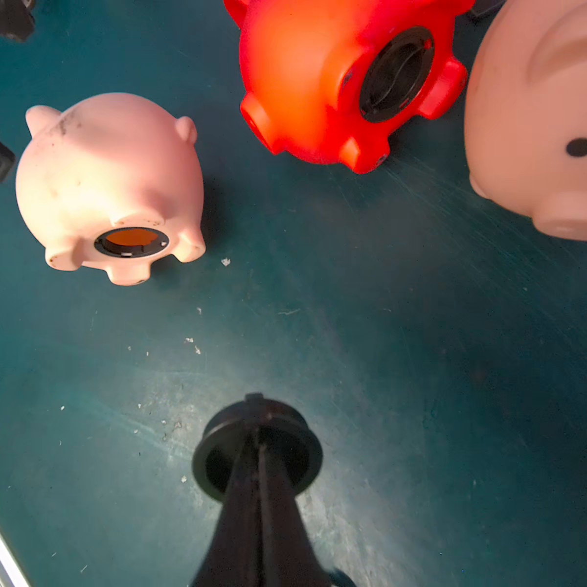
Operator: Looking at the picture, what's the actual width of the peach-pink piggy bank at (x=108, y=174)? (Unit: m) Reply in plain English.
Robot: The true width of the peach-pink piggy bank at (x=108, y=174) is 0.110 metres.
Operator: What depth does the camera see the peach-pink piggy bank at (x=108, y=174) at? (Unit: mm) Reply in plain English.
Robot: The peach-pink piggy bank at (x=108, y=174) appears at a camera distance of 183 millimetres.
